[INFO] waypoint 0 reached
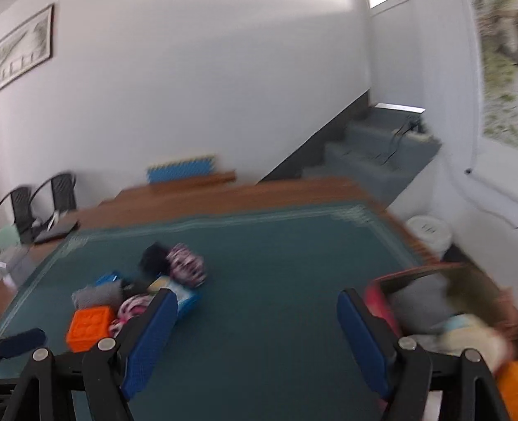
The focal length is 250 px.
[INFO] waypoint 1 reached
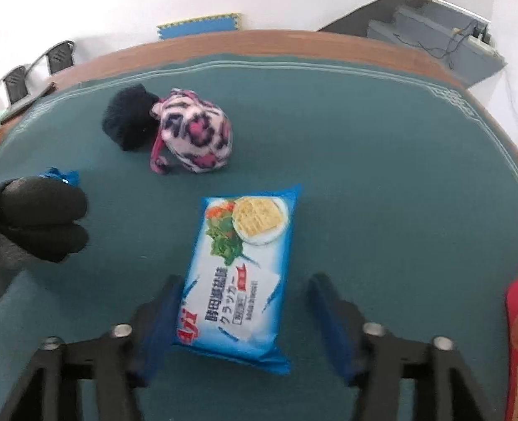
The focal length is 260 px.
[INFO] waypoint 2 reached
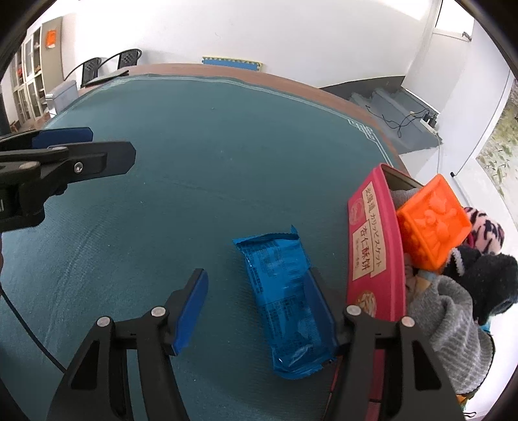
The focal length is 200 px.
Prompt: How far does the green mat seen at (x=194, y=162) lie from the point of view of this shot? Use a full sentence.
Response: In this image, the depth of the green mat seen at (x=194, y=162) is roughly 0.19 meters.

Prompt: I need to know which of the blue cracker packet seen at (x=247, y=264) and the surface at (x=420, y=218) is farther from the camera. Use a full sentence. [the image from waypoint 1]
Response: Of the blue cracker packet seen at (x=247, y=264) and the surface at (x=420, y=218), the more remote from the camera is the surface at (x=420, y=218).

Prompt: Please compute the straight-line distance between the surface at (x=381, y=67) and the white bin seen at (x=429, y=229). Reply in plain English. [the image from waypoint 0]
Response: Straight-line distance, the surface at (x=381, y=67) to the white bin seen at (x=429, y=229): 1.37 meters.

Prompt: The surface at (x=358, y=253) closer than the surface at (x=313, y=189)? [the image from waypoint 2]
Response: yes

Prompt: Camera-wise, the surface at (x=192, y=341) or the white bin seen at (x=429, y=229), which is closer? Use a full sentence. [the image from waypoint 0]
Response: For the surface at (x=192, y=341) versus the white bin seen at (x=429, y=229), closer to the camera is the surface at (x=192, y=341).

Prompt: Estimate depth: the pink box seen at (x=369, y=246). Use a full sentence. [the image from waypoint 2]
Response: The distance between the lens and the pink box seen at (x=369, y=246) is 0.13 meters.

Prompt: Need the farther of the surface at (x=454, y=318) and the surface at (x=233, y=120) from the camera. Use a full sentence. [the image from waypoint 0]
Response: From the camera's viewpoint, the farther of the surface at (x=454, y=318) and the surface at (x=233, y=120) is the surface at (x=233, y=120).

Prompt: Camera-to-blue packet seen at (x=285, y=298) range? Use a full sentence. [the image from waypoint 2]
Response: Judging by eye, the blue packet seen at (x=285, y=298) is 0.11 meters from the camera.

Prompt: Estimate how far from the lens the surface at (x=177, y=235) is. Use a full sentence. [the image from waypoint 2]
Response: Looking through the camera, the surface at (x=177, y=235) is about 0.14 meters away.

